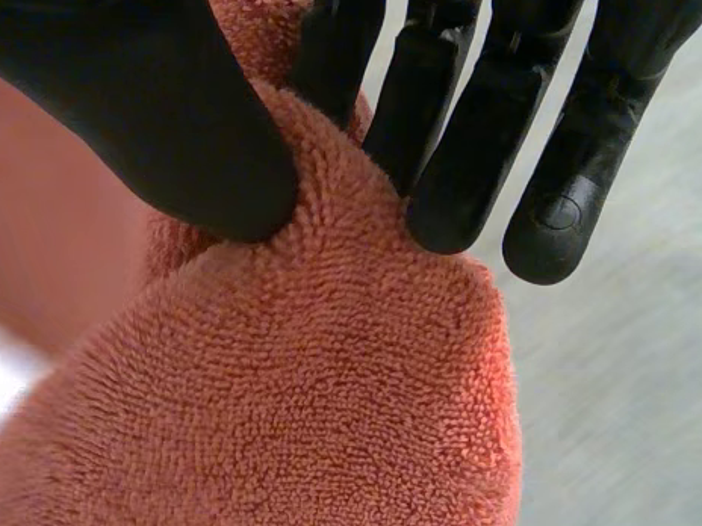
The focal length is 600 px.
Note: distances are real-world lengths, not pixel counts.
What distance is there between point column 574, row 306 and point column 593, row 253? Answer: ~58 mm.
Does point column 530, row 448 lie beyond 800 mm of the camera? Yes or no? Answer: No.
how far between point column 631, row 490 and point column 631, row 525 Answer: ~31 mm.
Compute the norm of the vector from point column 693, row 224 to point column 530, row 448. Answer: ~280 mm.
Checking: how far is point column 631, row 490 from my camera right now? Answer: ~546 mm.
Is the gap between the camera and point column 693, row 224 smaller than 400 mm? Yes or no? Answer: No.
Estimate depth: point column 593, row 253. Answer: ~599 mm.
